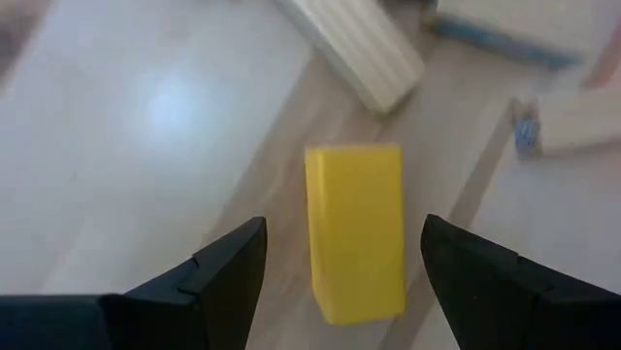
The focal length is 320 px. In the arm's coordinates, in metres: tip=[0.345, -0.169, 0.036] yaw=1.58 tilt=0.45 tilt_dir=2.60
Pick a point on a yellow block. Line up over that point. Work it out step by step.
Yellow block: at (354, 194)
Going straight down, the gripper lands at: (342, 232)
Gap right in the picture ≈ 0.001 m
Gap up in the picture ≈ 0.013 m
Picture right, in the arm's axes = (cos(yaw), sin(yaw)) = (cos(1.58), sin(1.58)) = (-0.009, 1.000)
Picture up, in the arm's axes = (-sin(yaw), cos(yaw)) = (-1.000, -0.009)
Move = gap right * picture right + gap up * picture up = 0.001 * (-0.009, 1.000) + 0.013 * (-1.000, -0.009) = (-0.013, 0.001) m
Target = tip + move = (0.345, -0.169) + (-0.013, 0.001) = (0.332, -0.168) m
Distance to move = sqrt((-0.013)^2 + 0.001^2) = 0.013 m
Lined up before moving (within 0.02 m)? 0.013 < 0.02, so yes
